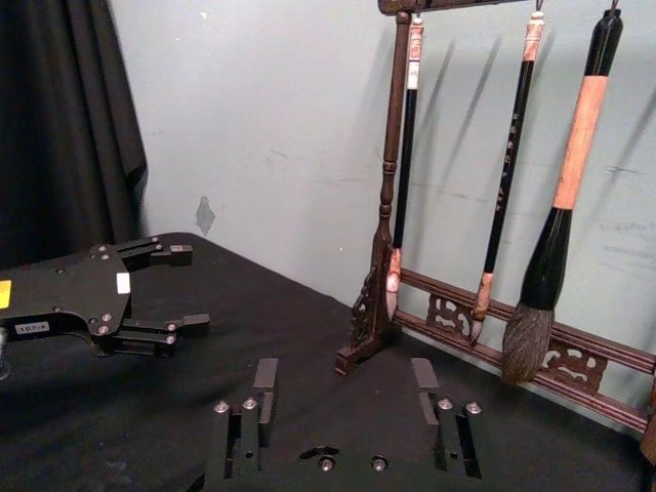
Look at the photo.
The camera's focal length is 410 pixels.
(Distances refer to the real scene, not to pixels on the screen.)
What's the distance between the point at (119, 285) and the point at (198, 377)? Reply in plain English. The distance of the point at (119, 285) from the point at (198, 377) is about 151 millimeters.
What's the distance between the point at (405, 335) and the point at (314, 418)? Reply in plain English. The distance of the point at (405, 335) from the point at (314, 418) is about 164 millimeters.
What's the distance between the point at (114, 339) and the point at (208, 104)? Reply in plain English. The distance of the point at (114, 339) from the point at (208, 104) is about 493 millimeters.
